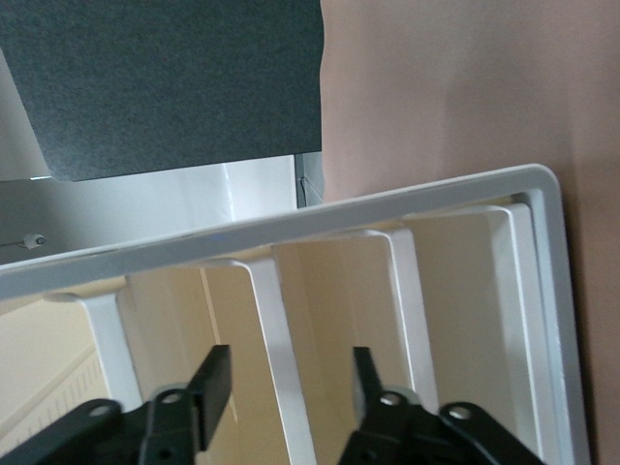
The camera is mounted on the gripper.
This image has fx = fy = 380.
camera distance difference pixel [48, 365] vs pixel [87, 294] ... 59mm
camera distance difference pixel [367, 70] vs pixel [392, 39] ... 64mm
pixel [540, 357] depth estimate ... 200mm
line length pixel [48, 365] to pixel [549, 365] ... 277mm
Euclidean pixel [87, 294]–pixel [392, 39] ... 326mm
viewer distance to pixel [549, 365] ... 200mm
